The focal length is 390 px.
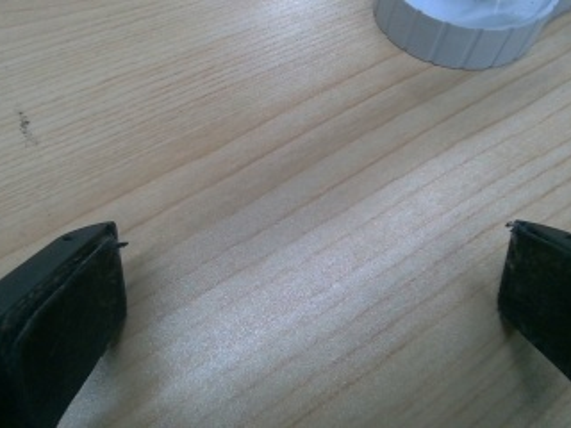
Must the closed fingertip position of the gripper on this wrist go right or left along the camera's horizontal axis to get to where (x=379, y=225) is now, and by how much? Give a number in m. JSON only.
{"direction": "right", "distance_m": 0.021}

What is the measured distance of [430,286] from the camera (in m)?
0.099

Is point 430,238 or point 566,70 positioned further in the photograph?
point 566,70

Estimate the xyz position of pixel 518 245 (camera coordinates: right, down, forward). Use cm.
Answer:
(4.8, 0.6, 8.1)

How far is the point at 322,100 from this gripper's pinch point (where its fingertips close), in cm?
4.7

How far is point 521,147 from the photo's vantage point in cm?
12.0

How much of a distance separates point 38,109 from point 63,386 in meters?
0.096

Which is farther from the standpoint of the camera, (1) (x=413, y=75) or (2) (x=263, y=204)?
(1) (x=413, y=75)

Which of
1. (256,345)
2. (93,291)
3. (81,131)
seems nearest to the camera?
(93,291)

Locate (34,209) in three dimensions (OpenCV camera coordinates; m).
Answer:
(-0.071, -0.001, 0.106)

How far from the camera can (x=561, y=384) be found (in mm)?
90

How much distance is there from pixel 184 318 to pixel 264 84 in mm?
79

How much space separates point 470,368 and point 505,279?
0.023 m

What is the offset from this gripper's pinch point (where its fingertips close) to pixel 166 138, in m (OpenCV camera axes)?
(-0.042, -0.031, 0.005)

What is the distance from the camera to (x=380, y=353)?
91 mm

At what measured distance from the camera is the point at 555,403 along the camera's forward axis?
0.288 feet

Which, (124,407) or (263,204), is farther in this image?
(263,204)

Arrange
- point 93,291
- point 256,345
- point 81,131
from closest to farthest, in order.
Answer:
point 93,291 < point 256,345 < point 81,131

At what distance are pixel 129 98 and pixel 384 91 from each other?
8.4cm

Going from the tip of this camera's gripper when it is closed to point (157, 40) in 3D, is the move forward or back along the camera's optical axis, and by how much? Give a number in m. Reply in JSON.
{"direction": "forward", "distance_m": 0.024}

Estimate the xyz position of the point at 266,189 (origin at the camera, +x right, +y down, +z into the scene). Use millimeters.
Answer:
(-5, -7, 111)

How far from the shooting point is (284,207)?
108 millimetres

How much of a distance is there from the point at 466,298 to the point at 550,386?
0.025 metres

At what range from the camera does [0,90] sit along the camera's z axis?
12.6cm

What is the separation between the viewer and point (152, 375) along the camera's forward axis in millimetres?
88

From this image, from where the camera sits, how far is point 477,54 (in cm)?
12.9

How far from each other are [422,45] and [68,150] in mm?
120
